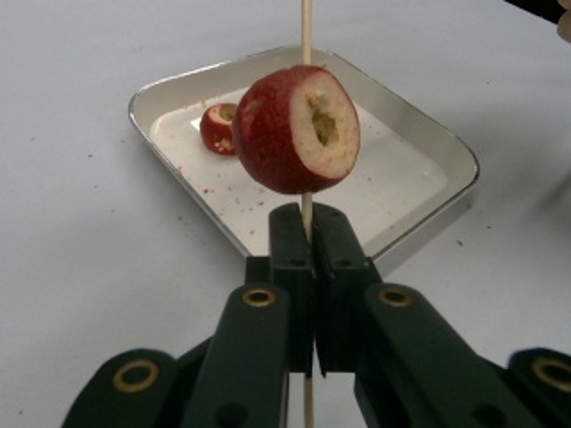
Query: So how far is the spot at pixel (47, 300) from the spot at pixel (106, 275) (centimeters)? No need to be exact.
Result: It comes to 2 centimeters.
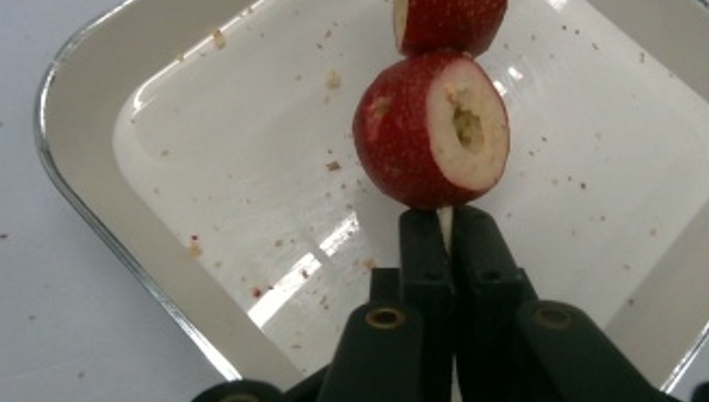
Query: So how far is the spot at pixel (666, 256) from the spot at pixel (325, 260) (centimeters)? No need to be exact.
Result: It comes to 9 centimeters.
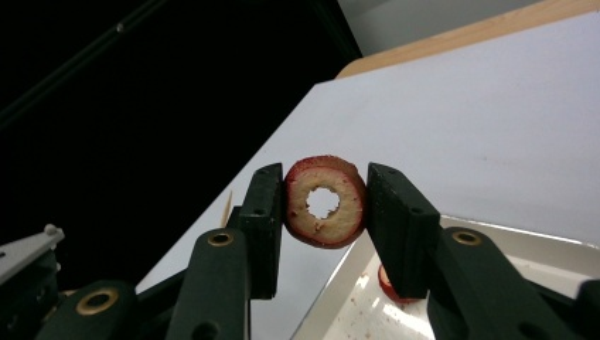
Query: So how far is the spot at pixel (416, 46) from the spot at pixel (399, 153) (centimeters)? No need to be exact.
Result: It comes to 28 centimeters.
